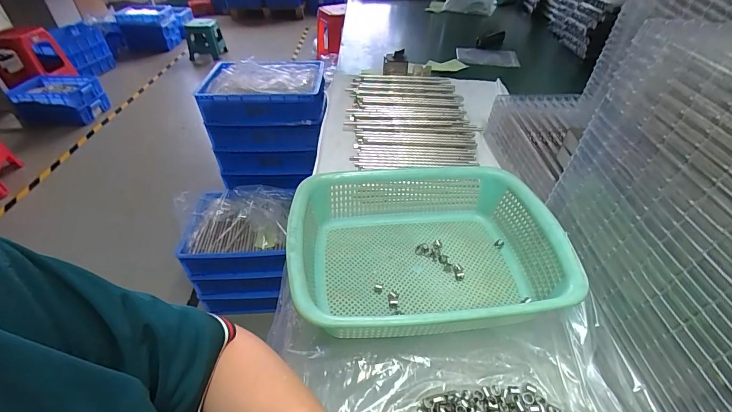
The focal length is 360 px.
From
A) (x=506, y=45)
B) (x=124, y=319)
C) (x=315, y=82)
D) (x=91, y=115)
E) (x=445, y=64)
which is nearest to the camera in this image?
(x=124, y=319)

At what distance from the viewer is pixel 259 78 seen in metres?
1.253

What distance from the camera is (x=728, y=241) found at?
245 mm

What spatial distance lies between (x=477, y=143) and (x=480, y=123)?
59 mm

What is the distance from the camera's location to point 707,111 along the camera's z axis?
0.848 ft

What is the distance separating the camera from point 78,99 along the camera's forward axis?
2161mm

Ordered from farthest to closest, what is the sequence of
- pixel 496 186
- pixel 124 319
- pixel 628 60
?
pixel 496 186, pixel 628 60, pixel 124 319

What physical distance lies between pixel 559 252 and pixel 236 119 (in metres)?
1.090

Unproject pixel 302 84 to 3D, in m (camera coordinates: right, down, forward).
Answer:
(-0.215, -0.409, 1.198)

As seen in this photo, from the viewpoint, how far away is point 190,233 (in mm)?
1077

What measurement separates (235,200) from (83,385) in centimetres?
103.5

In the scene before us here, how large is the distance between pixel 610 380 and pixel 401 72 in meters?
0.702

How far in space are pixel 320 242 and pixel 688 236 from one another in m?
0.364

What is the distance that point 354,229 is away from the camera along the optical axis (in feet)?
1.614

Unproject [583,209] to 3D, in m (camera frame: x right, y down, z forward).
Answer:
(0.236, 0.003, 0.387)

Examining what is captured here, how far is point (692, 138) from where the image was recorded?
268 millimetres

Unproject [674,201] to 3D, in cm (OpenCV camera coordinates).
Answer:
(24.1, -0.3, 27.8)

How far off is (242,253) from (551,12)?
1.280 metres

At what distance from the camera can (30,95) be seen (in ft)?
6.907

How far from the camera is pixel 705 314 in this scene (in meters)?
0.257

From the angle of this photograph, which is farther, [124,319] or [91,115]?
[91,115]

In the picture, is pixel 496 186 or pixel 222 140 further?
pixel 222 140

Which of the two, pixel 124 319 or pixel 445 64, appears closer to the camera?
pixel 124 319
